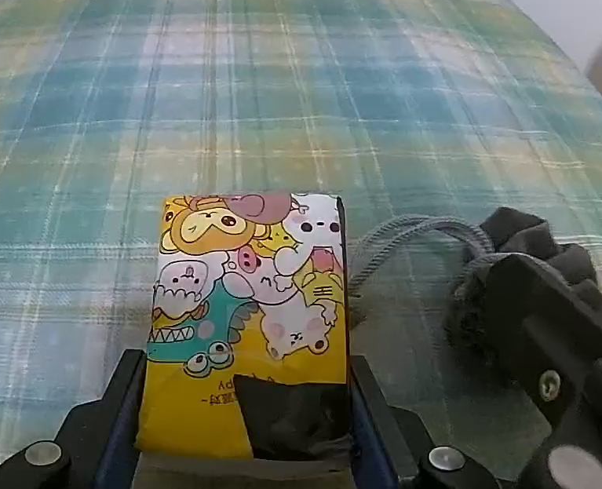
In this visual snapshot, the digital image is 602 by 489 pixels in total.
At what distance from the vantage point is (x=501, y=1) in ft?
1.26

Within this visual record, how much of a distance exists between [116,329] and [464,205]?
0.476 feet

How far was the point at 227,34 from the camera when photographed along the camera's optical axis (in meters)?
0.27

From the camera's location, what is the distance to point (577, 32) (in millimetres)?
560

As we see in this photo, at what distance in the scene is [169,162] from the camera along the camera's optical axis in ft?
0.64

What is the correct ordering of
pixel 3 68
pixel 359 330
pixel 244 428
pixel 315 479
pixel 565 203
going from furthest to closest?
pixel 3 68
pixel 565 203
pixel 359 330
pixel 315 479
pixel 244 428

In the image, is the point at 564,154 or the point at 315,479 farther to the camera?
the point at 564,154

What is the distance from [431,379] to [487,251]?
45 mm

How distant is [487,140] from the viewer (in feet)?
0.76

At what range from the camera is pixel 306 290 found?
116 mm

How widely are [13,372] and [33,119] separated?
134 millimetres

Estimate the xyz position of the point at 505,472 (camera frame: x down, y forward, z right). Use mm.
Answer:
(69, 127, 64)

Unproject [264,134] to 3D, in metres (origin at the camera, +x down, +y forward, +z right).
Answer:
(-0.049, 0.211, -0.016)

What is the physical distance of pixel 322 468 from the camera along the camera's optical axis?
0.10m

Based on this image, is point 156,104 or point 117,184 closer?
point 117,184

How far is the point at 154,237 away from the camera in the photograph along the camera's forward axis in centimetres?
16.8

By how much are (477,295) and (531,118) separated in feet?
0.56

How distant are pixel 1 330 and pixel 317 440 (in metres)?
0.11

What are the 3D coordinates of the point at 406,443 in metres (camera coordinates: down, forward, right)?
(0.036, 0.082, 0.020)

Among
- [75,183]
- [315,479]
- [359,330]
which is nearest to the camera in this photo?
[315,479]

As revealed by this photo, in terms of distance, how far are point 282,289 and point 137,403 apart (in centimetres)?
4.3

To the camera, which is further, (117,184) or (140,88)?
(140,88)

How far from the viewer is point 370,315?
0.519ft
